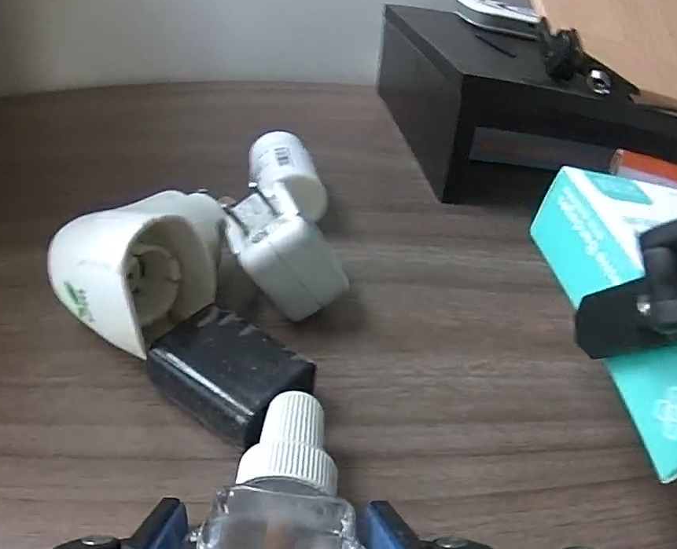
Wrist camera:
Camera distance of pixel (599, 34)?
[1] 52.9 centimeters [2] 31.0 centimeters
2
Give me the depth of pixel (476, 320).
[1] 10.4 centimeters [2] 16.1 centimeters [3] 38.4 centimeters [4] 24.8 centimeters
4
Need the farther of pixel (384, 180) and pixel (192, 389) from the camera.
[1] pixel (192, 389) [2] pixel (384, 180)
2
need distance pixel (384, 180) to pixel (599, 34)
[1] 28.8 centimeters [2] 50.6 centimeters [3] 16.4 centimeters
3
